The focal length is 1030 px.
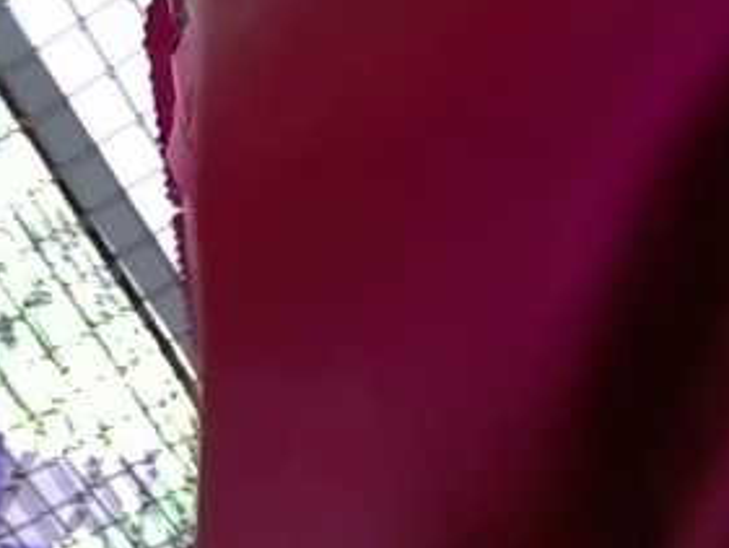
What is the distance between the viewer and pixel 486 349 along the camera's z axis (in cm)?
5.6

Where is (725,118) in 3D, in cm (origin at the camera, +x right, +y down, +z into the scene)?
(2.0, -0.8, 6.2)

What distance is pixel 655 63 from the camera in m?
0.056

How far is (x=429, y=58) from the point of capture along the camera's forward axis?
56 mm

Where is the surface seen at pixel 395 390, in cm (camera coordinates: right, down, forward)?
(0.2, 0.6, 5.6)

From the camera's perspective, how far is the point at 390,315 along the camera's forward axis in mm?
56

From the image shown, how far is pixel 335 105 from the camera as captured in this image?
56 millimetres

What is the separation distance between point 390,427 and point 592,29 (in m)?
0.023

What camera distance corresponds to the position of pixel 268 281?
0.183 feet

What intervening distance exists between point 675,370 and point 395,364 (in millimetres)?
14

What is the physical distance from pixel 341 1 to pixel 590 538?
1.24 inches

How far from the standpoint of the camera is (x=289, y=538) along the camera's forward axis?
0.187 feet

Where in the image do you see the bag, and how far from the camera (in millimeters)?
(613, 312), 56 millimeters

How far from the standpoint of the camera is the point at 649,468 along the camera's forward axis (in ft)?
0.187
